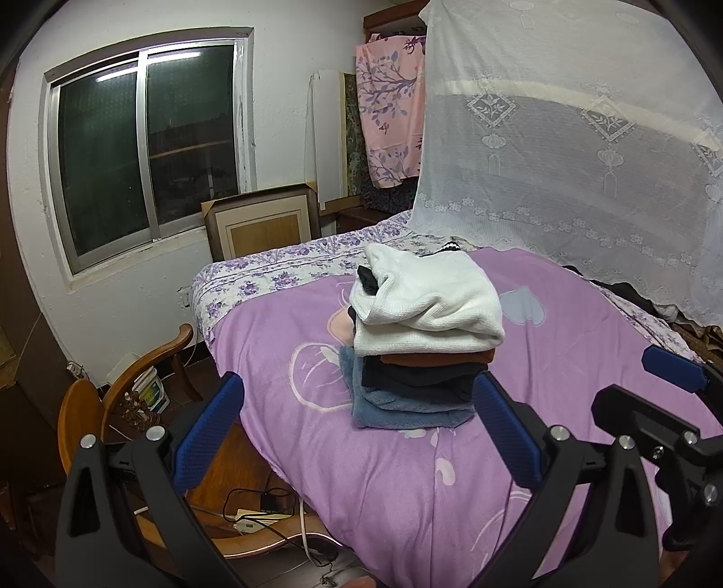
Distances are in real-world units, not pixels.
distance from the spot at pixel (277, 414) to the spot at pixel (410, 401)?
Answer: 0.21 m.
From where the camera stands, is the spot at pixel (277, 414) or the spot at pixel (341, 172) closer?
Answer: The spot at pixel (277, 414).
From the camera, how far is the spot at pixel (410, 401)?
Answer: 0.34 m.
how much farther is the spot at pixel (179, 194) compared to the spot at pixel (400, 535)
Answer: 0.96 m.
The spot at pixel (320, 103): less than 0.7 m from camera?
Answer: No.
